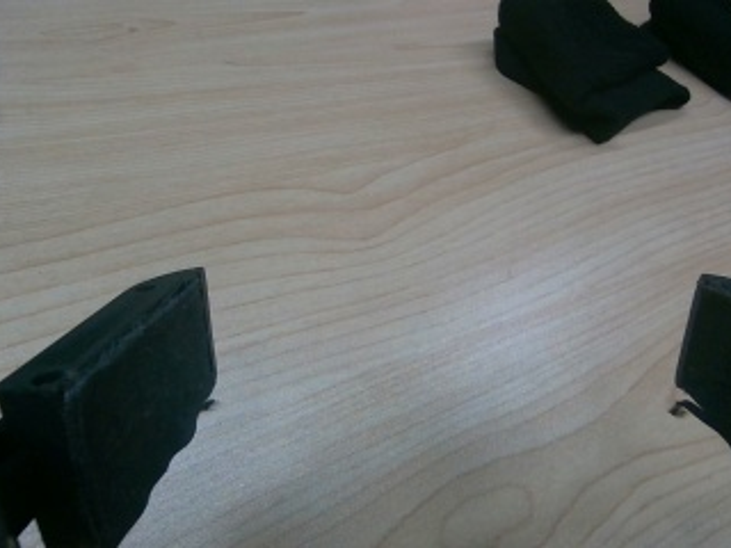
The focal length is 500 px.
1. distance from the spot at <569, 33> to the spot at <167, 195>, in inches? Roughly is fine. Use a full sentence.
The straight-line distance between the spot at <569, 33> and the spot at <167, 195> is 8 in.
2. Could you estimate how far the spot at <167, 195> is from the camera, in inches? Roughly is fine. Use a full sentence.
The camera sees the spot at <167, 195> at a depth of 7 in.
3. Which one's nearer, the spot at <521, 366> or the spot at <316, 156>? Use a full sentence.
Comparing the spot at <521, 366> and the spot at <316, 156>, the smaller distance from the camera belongs to the spot at <521, 366>.
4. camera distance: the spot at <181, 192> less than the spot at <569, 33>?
Yep.
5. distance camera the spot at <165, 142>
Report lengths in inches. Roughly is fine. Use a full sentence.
The distance from the camera to the spot at <165, 142> is 8 in.
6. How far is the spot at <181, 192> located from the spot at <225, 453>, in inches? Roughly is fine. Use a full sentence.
The estimated distance from the spot at <225, 453> to the spot at <181, 192> is 4 in.
